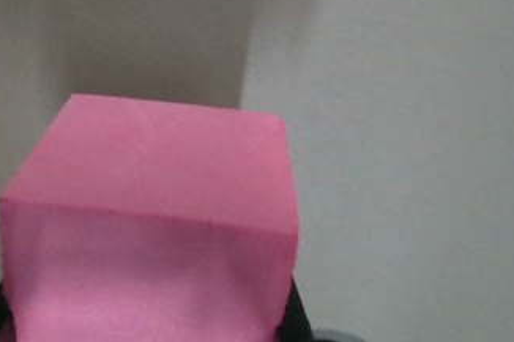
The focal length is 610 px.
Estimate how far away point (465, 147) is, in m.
0.223
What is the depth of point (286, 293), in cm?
11.8
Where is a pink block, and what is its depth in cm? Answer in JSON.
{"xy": [147, 215], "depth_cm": 11.4}
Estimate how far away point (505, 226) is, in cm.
23.1
